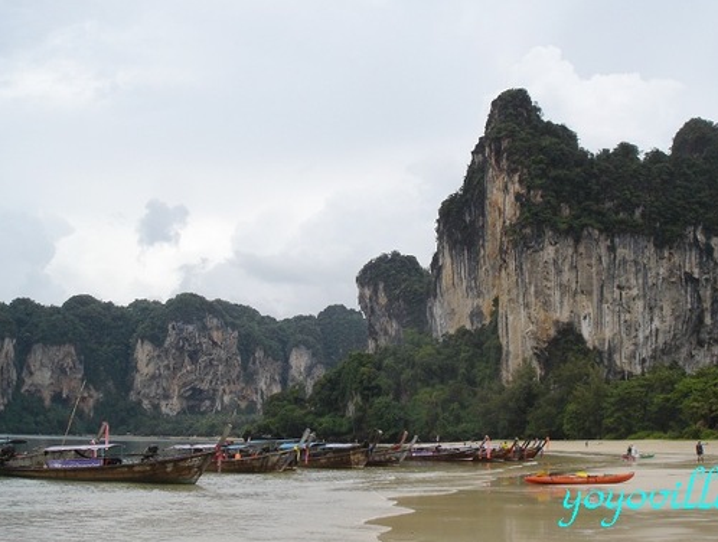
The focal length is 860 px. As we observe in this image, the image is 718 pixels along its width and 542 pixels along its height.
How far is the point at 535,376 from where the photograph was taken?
64.4 meters

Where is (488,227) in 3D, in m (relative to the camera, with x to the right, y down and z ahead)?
(11.60, -3.95, 77.16)

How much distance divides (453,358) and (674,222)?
939 inches

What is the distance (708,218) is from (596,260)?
9.33 meters

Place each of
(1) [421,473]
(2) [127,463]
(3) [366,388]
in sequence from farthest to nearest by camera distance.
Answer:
(3) [366,388]
(1) [421,473]
(2) [127,463]

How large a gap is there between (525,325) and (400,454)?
28545 millimetres

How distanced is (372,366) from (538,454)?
129 feet

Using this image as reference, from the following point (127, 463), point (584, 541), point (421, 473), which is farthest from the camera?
point (421, 473)

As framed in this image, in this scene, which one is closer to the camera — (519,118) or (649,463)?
(649,463)

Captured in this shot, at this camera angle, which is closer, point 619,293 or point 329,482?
point 329,482

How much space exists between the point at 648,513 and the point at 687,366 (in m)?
54.5

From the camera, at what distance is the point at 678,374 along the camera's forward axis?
52.4 metres

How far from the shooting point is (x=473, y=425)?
64165 mm

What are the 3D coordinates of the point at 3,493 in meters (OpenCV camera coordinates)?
(-9.59, 6.02, 23.53)

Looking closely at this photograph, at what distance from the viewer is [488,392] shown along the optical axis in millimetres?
66953

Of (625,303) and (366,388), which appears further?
(366,388)

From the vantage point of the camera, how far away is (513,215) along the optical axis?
232ft

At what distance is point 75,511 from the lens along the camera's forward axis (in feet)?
58.3

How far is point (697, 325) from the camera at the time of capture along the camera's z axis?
64409 mm

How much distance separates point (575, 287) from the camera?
2589 inches

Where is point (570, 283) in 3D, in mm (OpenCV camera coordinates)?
(16224, 941, 65721)

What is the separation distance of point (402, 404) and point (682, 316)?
2452 cm

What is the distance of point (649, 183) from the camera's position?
6796 centimetres
